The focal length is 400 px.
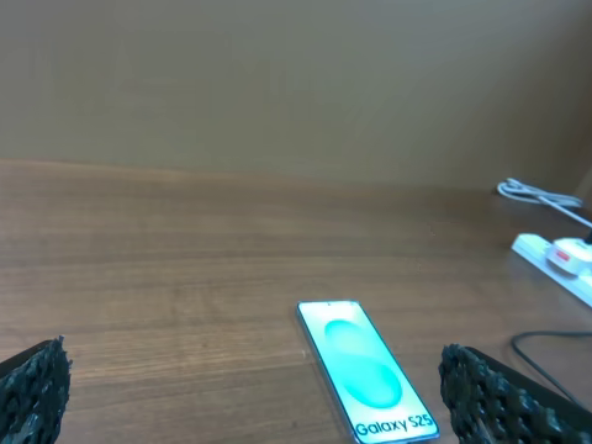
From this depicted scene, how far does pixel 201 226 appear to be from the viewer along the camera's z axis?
0.490 meters

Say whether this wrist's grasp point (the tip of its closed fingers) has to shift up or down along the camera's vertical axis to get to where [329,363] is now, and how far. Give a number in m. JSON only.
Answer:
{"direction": "down", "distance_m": 0.084}

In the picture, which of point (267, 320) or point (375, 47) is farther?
point (375, 47)

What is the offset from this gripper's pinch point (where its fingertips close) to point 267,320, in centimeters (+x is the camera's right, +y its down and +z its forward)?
(-1.9, 5.8, 27.8)

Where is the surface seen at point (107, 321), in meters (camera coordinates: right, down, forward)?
(-0.157, 0.083, 0.321)

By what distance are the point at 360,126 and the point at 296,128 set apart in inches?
4.62

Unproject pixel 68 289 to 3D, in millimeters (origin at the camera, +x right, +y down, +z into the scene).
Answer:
(-203, 60, 340)

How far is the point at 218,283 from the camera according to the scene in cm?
40.2

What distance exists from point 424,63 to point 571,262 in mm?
369

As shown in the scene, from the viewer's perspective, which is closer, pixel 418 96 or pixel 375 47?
pixel 375 47

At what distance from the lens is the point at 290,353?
0.343 meters

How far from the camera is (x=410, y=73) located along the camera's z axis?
0.675 metres

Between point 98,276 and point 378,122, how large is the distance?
0.523 metres

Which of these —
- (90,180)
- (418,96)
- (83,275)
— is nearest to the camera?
(83,275)

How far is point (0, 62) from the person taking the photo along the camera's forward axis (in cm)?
45.9

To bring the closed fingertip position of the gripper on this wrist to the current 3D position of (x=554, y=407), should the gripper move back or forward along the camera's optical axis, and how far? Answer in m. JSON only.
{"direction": "back", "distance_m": 0.025}

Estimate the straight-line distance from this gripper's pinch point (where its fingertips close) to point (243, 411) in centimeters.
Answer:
21.6

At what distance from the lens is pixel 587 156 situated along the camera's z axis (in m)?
0.954

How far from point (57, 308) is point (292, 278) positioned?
0.760 ft

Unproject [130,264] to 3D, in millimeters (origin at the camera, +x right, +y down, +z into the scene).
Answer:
(-168, 43, 392)

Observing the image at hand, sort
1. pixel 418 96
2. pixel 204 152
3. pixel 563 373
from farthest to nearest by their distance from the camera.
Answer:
pixel 418 96, pixel 204 152, pixel 563 373

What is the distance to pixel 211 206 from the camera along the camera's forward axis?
1.764ft

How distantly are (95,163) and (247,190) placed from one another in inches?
8.95

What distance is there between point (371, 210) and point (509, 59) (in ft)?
1.233

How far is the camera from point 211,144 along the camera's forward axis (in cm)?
61.5

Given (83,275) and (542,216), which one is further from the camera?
(542,216)

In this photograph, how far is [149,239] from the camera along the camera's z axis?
1.433 ft
